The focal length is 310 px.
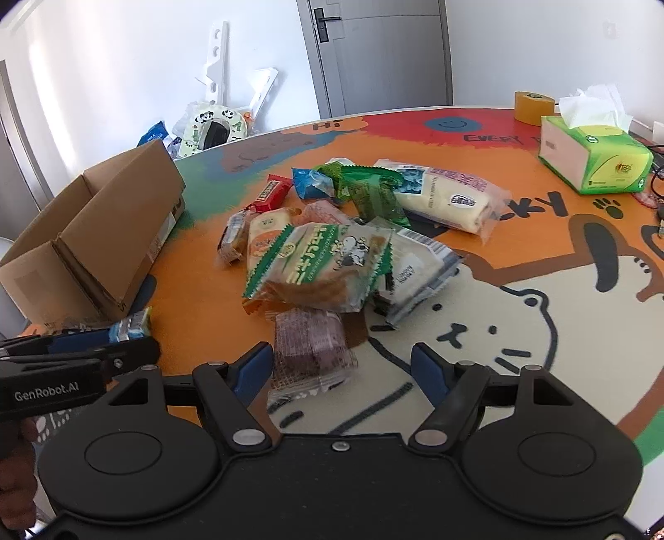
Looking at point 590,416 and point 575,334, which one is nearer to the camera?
point 590,416

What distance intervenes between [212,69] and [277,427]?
191.6cm

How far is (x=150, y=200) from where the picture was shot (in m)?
0.258

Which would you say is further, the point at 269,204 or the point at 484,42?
the point at 484,42

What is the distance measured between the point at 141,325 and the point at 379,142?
36.4 centimetres

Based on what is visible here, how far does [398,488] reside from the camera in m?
0.043

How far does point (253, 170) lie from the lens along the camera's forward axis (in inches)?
15.68

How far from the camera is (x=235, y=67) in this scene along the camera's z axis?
1.487 m

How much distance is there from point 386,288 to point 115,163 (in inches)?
14.41

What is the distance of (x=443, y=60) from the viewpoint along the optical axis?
4.951ft

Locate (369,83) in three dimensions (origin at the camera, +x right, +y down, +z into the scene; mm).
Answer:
(168, -1155, 1627)

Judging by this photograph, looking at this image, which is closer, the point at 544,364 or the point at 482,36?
the point at 544,364

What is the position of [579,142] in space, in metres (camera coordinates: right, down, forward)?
(0.239, -0.132, 0.221)

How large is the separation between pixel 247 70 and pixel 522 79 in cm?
149.3

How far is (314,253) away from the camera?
167 mm

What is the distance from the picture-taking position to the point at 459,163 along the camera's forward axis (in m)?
0.324

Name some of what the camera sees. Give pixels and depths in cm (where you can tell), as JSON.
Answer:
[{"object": "green-edged cow-print bread packet", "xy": [320, 266], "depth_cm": 16.0}, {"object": "clear-wrapped purple-brown cake bar", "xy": [311, 353]}]

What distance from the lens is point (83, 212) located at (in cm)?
17.2
